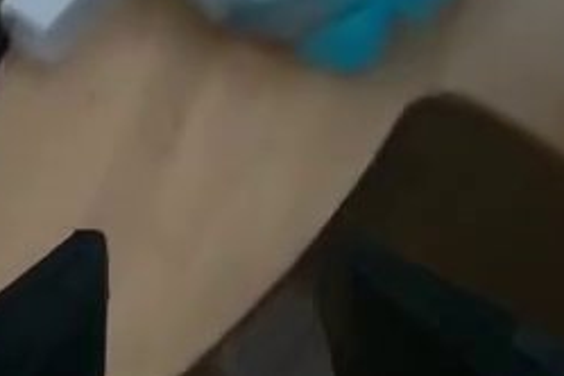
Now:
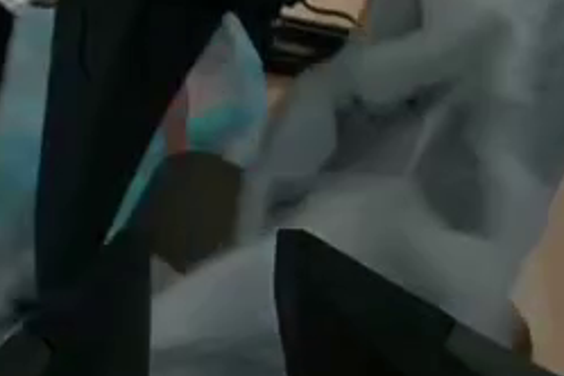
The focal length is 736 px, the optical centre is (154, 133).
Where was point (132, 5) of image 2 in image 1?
moved
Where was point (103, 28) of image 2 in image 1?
moved
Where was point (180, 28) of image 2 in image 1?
moved
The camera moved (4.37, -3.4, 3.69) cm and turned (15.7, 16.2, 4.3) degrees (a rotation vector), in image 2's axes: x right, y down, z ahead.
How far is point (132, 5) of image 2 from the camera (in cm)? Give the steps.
In image 1: it moved, so can't triangulate
Depth ≈ 13.3 cm
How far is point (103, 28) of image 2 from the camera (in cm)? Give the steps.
In image 1: it moved, so can't triangulate
Depth ≈ 13.4 cm
